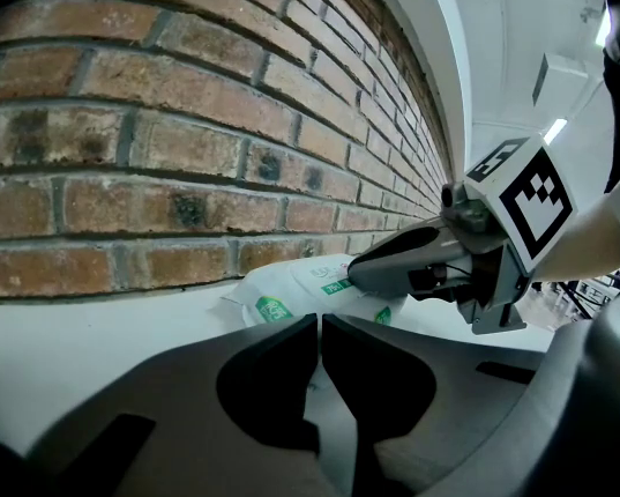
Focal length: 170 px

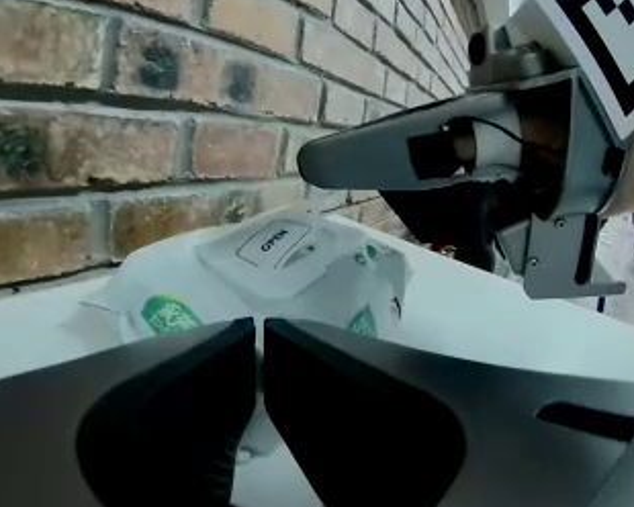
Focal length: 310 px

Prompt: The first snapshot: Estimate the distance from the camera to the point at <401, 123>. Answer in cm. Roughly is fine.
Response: 39

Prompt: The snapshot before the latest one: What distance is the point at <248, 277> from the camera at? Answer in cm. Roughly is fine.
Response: 15

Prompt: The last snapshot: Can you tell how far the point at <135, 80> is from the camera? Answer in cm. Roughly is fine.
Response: 15

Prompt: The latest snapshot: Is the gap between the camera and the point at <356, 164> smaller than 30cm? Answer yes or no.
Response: yes

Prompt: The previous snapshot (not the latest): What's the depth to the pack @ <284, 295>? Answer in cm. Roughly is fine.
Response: 14

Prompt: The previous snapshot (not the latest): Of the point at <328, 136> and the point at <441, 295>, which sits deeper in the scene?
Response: point at <328, 136>

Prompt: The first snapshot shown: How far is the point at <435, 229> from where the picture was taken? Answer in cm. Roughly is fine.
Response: 14

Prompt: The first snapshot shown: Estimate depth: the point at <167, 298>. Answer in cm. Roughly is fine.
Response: 16

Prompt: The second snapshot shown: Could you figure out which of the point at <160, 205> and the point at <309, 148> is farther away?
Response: point at <160, 205>

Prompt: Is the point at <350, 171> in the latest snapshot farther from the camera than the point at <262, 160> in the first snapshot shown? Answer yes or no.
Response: no

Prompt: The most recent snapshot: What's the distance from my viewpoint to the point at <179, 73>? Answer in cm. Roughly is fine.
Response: 18

